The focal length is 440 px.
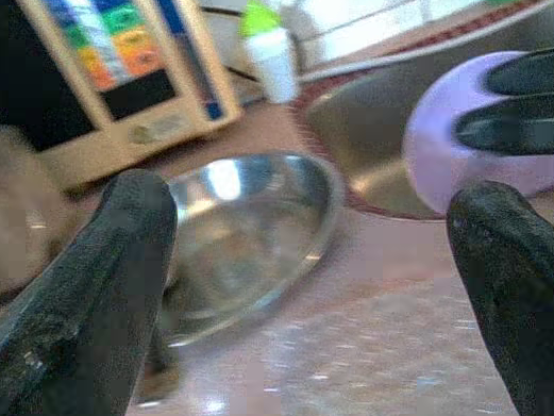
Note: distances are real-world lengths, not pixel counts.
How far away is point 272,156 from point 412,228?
11.5cm

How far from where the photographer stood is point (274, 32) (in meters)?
0.462

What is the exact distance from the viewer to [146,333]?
3.16 inches

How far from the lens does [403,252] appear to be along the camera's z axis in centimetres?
23.5

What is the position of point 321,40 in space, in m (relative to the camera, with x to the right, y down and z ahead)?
(0.061, -0.229, 0.578)

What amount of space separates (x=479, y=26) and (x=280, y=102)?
0.267 metres

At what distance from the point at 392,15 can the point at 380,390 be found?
0.541 metres

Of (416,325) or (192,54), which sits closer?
(416,325)

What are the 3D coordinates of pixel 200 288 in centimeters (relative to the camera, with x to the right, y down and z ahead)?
(-4.9, 5.1, 27.4)

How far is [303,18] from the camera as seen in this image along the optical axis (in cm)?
56.1

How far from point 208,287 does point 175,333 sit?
42 mm

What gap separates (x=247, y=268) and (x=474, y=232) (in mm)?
199

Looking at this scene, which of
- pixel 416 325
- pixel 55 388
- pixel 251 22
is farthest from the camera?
pixel 251 22

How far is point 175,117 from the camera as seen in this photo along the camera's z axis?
0.426 m

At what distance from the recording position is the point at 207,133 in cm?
46.0

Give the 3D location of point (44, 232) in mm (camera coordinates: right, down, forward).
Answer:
(-188, 20, 348)

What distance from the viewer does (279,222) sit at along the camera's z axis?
295 millimetres

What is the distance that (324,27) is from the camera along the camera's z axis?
57.1cm

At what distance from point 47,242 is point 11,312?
1.054 ft

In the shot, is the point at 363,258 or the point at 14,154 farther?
the point at 14,154

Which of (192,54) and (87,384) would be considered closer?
(87,384)

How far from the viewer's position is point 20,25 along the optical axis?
0.365m

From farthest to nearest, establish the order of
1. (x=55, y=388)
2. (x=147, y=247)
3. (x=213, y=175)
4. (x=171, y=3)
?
1. (x=171, y=3)
2. (x=213, y=175)
3. (x=147, y=247)
4. (x=55, y=388)
